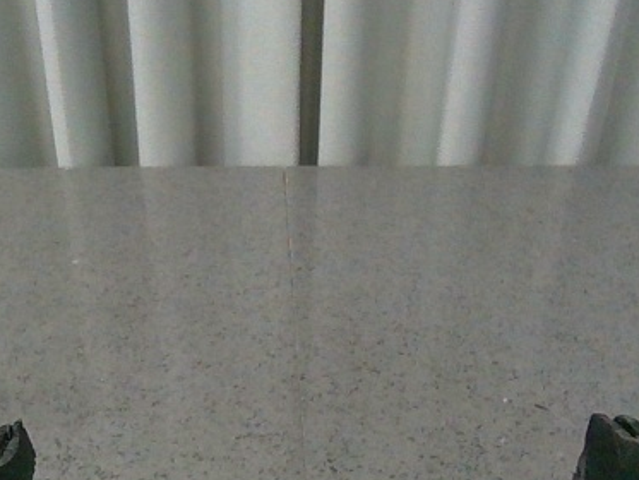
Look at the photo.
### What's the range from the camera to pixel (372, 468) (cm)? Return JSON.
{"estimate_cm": 31.6}

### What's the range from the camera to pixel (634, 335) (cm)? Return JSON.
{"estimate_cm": 43.3}

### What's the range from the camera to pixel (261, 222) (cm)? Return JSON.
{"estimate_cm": 54.8}

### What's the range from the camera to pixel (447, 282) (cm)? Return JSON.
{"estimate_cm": 47.8}

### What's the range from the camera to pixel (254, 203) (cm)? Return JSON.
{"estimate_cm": 58.2}

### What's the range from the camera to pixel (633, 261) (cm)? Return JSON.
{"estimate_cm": 52.2}

